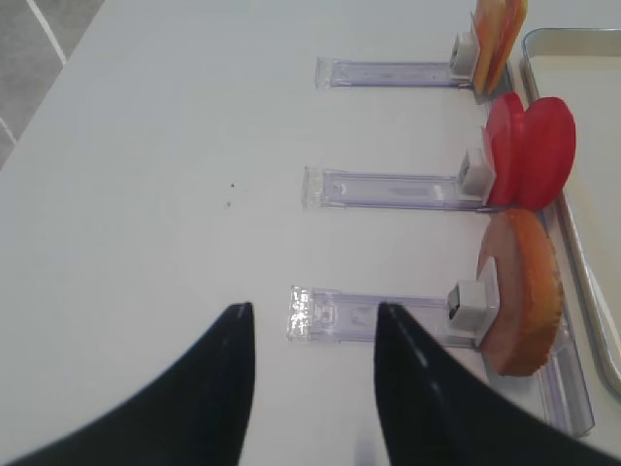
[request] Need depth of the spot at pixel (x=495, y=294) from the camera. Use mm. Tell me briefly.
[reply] From where the picture was taken, the spot at pixel (x=495, y=294) is about 280 mm away.
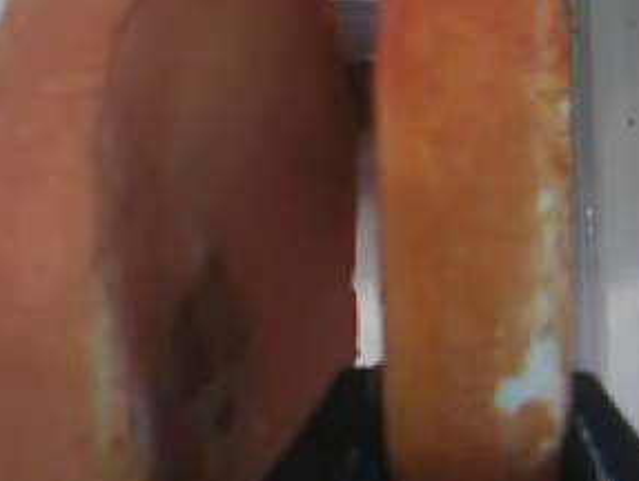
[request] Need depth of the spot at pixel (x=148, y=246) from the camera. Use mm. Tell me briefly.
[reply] From where the picture was taken, the spot at pixel (x=148, y=246) is about 107 mm away.
